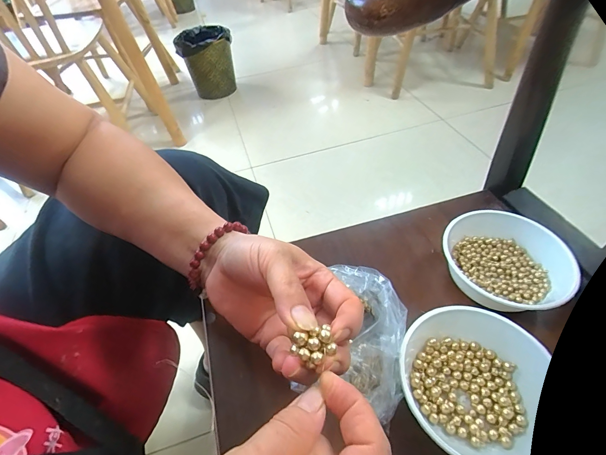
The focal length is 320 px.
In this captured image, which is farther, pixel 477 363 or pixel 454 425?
pixel 477 363

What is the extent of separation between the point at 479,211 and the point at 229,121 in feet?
5.01

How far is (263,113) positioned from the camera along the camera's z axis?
1.66 meters

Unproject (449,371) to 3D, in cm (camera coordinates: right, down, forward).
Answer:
(12.4, 12.2, 27.1)

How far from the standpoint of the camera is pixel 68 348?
0.32m

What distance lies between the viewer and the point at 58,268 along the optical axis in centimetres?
33.6

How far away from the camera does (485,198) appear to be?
1.402 feet

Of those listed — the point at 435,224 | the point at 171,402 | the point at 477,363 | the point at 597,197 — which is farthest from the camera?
the point at 171,402

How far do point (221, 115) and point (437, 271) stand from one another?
5.335 feet

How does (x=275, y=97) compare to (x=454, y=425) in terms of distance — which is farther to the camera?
(x=275, y=97)

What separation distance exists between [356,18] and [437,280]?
25.7 centimetres

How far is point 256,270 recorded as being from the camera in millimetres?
218

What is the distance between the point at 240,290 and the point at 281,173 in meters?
1.13

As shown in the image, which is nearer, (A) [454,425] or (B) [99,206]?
(A) [454,425]

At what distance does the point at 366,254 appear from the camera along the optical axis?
0.37 metres

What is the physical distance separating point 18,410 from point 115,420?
0.11m

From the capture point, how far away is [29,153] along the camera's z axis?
0.886ft

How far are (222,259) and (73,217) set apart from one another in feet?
0.67

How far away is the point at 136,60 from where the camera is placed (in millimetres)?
1170

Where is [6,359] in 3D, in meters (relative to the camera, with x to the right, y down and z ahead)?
(-0.275, 0.122, 0.297)

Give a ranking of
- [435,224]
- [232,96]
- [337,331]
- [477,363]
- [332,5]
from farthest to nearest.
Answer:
1. [332,5]
2. [232,96]
3. [435,224]
4. [477,363]
5. [337,331]

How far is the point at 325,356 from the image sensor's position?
0.18 m

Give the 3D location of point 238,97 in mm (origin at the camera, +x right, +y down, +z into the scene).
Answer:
(-354, -716, 1758)
